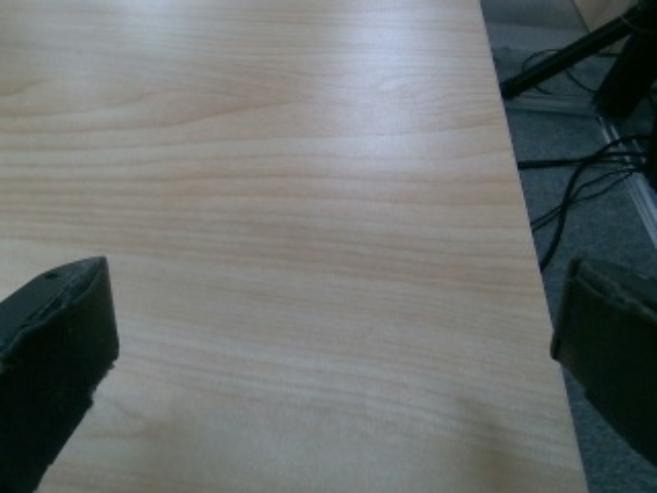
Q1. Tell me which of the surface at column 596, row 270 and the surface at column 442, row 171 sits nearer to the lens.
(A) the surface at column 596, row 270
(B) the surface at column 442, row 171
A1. (A)

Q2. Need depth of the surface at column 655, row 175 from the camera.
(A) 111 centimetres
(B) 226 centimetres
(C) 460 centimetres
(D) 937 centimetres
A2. (A)

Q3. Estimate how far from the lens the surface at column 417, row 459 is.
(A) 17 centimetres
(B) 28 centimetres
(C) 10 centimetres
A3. (C)

